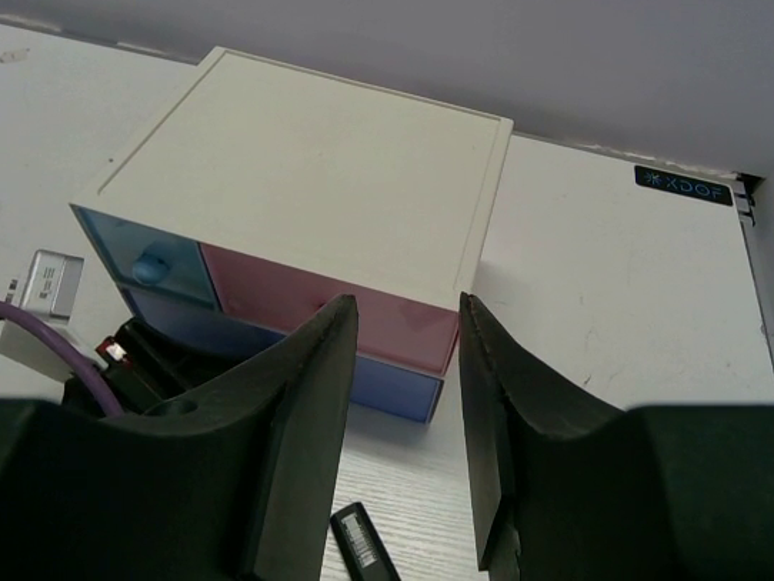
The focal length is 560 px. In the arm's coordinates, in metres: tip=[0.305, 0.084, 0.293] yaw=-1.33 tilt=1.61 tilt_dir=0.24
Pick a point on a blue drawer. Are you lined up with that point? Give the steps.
Blue drawer: at (142, 256)
Spot straight below the gripper: (377, 550)
Gap right in the picture ≈ -0.152 m
Gap up in the picture ≈ 0.127 m
Picture right, in the arm's axes = (cos(yaw), sin(yaw)) = (cos(-1.33), sin(-1.33)) = (0.238, -0.971)
Picture up, in the arm's axes = (-sin(yaw), cos(yaw)) = (0.971, 0.238)
Move = gap right * picture right + gap up * picture up = -0.152 * (0.238, -0.971) + 0.127 * (0.971, 0.238) = (0.087, 0.178) m
New position = tip + move = (0.305, 0.084) + (0.087, 0.178) = (0.392, 0.262) m
Distance to move = sqrt(0.087^2 + 0.178^2) = 0.198 m
Lined up (within 0.02 m)? 0.198 >= 0.02, so no
